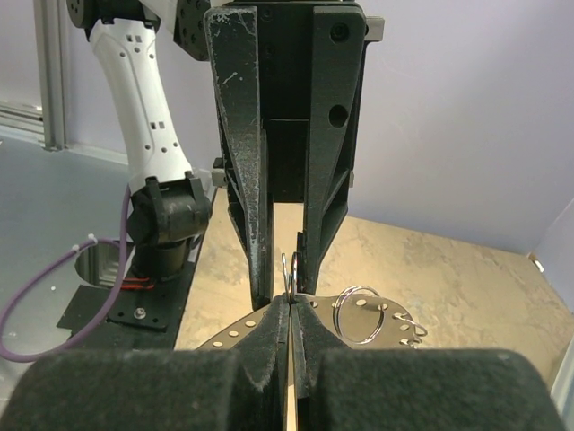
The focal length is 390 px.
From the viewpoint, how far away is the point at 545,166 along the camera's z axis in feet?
2.554

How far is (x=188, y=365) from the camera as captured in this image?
3.4cm

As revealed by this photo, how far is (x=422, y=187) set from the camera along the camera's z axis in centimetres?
80.0

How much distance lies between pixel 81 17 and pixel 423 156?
0.605m

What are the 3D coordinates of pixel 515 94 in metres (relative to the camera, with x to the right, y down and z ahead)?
(0.417, -0.220, 0.697)

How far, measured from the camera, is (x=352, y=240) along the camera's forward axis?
73.8cm

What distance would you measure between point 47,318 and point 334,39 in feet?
1.455

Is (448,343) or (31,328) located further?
(448,343)

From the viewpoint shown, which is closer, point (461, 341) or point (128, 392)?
point (128, 392)

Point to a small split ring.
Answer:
(289, 268)

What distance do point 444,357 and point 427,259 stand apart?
766mm

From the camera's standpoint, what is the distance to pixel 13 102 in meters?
0.783

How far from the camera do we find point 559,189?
0.810 metres

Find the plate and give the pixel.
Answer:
(358, 320)

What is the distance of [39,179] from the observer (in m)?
0.634

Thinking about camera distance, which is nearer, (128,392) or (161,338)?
(128,392)

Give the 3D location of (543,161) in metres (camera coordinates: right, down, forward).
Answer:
(0.519, -0.110, 0.771)

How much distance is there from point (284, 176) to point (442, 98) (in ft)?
1.968

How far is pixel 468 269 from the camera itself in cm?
75.7
